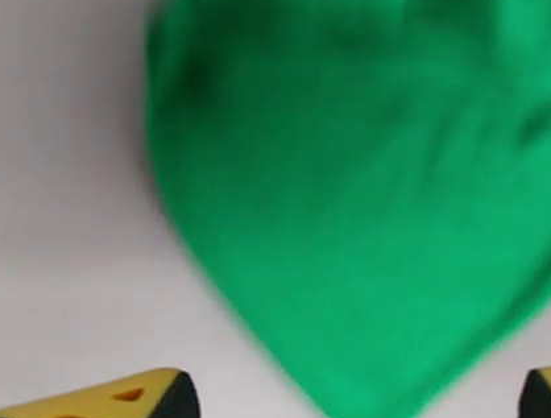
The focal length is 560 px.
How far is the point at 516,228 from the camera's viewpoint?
7.84 inches

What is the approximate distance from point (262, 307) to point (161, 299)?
3.2cm

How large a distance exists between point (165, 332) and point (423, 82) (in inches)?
4.67

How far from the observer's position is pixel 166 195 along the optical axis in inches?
6.37

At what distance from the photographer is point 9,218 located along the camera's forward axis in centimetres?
14.9

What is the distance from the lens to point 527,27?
0.189 meters

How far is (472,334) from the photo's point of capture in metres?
0.199

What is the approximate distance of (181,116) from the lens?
6.33 inches

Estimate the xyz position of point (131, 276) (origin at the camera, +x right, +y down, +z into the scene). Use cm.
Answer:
(-4.3, 2.1, 16.1)

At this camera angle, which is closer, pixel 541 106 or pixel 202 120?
pixel 202 120

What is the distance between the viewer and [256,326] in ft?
0.568

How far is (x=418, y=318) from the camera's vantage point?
19.0 centimetres

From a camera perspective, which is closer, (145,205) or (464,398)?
(145,205)

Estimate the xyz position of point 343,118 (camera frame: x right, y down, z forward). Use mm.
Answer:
(22, -29, 174)

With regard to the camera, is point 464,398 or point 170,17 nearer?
point 170,17

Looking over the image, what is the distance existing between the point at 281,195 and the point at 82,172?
61 millimetres

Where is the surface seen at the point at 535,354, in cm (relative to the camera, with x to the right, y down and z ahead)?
(10.9, 6.5, 21.2)

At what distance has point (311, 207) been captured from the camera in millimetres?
175

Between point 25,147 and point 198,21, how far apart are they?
6.4 centimetres

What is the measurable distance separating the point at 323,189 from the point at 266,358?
58mm

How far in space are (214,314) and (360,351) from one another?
0.172ft
